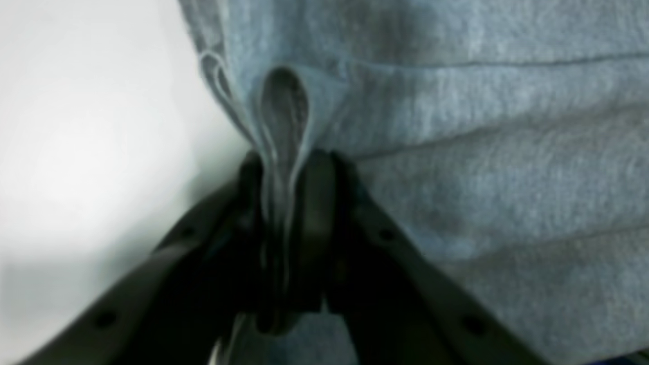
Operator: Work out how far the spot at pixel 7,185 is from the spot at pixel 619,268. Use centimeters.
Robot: Best guess: 23.4 cm.
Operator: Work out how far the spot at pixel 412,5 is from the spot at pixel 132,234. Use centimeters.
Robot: Best guess: 11.7 cm.
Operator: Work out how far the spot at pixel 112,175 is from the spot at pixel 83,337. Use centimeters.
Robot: Best guess: 7.2 cm.
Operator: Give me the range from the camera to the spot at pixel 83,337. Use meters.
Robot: 0.055 m.
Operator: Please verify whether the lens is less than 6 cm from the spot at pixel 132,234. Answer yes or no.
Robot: no
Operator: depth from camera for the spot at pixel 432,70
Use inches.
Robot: Estimated at 4.9 in.
